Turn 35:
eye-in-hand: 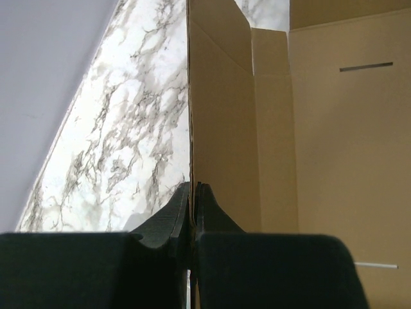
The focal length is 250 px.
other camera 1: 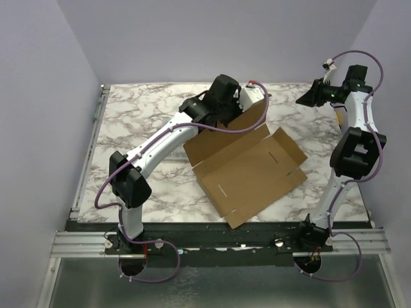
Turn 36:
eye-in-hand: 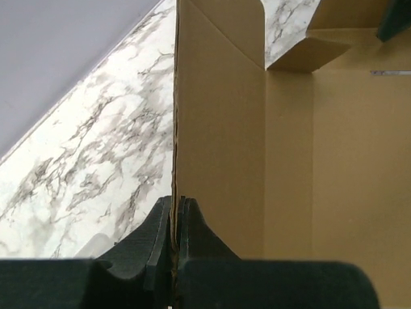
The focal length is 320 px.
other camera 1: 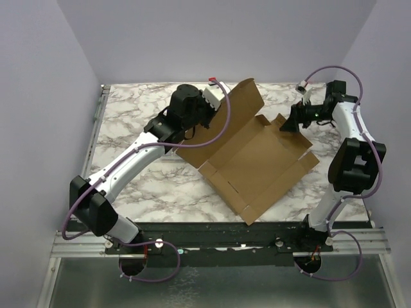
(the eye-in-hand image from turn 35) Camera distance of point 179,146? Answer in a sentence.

Point 179,146 lies at roughly 42.9 cm from the camera.

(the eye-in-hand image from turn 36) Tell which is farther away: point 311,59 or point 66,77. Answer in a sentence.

Seen from the camera, of point 311,59 and point 66,77 the further one is point 66,77.

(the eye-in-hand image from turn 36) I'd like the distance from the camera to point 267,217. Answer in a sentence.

From the lens, point 267,217 is about 32.7 cm away.

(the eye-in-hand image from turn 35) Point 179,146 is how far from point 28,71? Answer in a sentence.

Going straight from point 28,71 to point 179,146 covers 29.0 cm.

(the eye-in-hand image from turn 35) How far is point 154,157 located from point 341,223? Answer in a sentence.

The straight-line distance between point 154,157 and point 341,223 is 30.6 cm.

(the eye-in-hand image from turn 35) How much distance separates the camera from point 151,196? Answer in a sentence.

Along the camera's viewing axis, point 151,196 is 44.5 cm out.

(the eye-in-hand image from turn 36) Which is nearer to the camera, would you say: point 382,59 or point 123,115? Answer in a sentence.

Of point 382,59 and point 123,115, the camera is closer to point 382,59.

